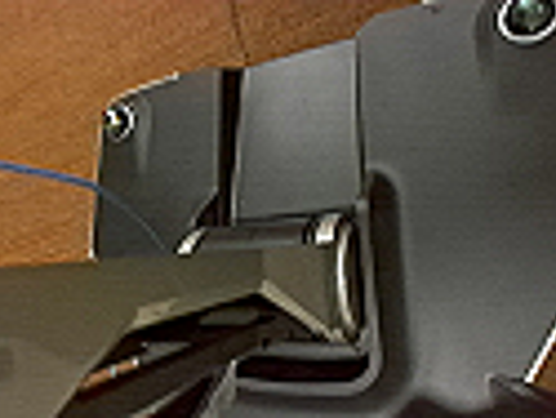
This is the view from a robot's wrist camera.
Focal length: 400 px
Input: How much more distant from the viewpoint is point (x=269, y=144) than point (x=535, y=162)? A rough figure will do.
Output: 17 cm
Input: How much more distant from the viewpoint is point (x=108, y=113) than point (x=380, y=357)? A rough figure will do.
Output: 23 cm
Input: How much more distant from the viewpoint is point (x=509, y=60) than point (x=149, y=384)? A rough figure will do.
Output: 21 cm
Input: How far from point (x=149, y=384) is point (x=295, y=175)? A rough figure will do.
Output: 35 cm
Input: Next, the distance between point (x=380, y=357) and point (x=269, y=144). A rough figure will do.
Output: 29 cm
Input: What is the Euclidean distance between point (x=108, y=113) and point (x=535, y=162)? A rough figure will do.
Output: 56 cm
